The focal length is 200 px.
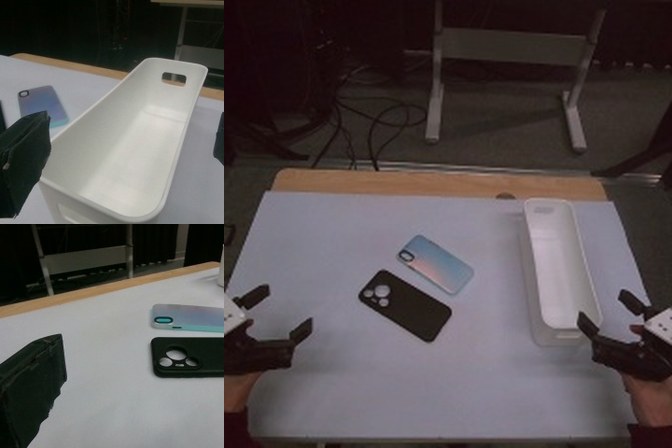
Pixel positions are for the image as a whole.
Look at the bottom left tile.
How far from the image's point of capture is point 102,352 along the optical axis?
0.999 ft

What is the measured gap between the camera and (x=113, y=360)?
28.8 centimetres

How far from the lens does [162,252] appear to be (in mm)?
2565

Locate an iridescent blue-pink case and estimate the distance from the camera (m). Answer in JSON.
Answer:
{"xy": [194, 318], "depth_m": 0.343}

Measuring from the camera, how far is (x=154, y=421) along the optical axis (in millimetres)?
207

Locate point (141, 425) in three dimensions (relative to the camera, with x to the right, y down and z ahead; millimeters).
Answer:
(31, 92, 206)

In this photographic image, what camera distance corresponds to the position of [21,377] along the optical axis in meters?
0.07

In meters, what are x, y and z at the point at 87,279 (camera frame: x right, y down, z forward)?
(-0.256, -0.607, 2.242)

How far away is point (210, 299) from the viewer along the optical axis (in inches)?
16.67

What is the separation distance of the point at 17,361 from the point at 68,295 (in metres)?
0.46

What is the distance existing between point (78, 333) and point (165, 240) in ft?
8.41

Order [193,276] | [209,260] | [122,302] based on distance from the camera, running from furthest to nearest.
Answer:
[209,260] → [193,276] → [122,302]

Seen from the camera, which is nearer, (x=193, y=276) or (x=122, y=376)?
(x=122, y=376)

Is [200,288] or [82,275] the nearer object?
[200,288]

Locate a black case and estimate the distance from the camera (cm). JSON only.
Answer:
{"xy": [205, 357], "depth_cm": 26.0}

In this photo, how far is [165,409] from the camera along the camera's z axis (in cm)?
21.8

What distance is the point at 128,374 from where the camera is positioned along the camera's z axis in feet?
0.86

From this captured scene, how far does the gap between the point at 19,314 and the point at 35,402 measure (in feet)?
1.22

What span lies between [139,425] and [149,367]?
0.279 feet
